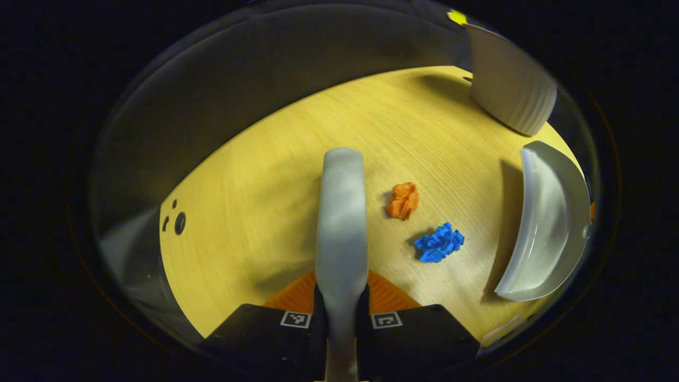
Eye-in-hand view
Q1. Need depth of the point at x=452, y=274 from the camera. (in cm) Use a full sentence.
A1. Along the camera's viewing axis, the point at x=452, y=274 is 12.3cm out.

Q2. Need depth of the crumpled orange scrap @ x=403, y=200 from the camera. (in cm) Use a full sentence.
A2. Along the camera's viewing axis, the crumpled orange scrap @ x=403, y=200 is 16.0cm out.

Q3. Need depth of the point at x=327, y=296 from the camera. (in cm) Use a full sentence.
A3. Along the camera's viewing axis, the point at x=327, y=296 is 9.2cm out.

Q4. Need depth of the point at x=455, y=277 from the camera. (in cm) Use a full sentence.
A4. Along the camera's viewing axis, the point at x=455, y=277 is 12.1cm out.

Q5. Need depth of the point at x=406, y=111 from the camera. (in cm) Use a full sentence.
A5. Along the camera's viewing axis, the point at x=406, y=111 is 23.1cm out.

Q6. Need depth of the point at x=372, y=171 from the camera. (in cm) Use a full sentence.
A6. Along the camera's viewing axis, the point at x=372, y=171 is 19.1cm out.

